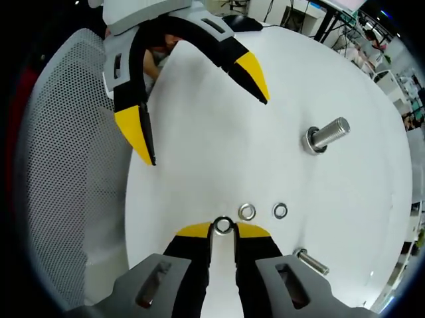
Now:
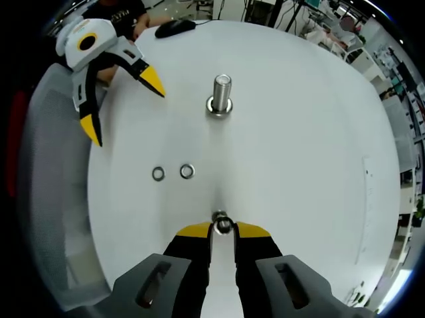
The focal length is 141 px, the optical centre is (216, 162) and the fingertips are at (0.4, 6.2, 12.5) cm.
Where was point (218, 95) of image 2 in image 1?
[325, 134]
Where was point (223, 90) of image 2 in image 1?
[337, 133]
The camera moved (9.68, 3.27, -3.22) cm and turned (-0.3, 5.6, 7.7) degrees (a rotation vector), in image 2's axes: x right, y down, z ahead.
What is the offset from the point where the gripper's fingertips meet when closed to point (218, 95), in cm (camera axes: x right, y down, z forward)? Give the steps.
Same point in image 1: (325, 134)
Lens distortion: too large to triangulate
Estimated depth ≈ 14.7 cm
Right of the camera ≈ 0.2 cm
Down from the camera ≈ -7.6 cm
From the fingertips = (right, down, depth) − fingertips = (0.2, -7.6, 14.7) − (0.4, 6.2, 12.5) = (-0.2, -13.8, 2.2) cm
Between the fingers? no
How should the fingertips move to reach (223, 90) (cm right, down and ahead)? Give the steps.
Same point in image 1: (337, 133)
Lens distortion: too large to triangulate
Estimated depth ≈ 13.5 cm
Right of the camera ≈ 0.7 cm
Down from the camera ≈ -7.6 cm
From the fingertips = (right, down, depth) − fingertips = (0.7, -7.6, 13.5) − (0.4, 6.2, 12.5) = (0.3, -13.8, 1.0) cm
Between the fingers? no
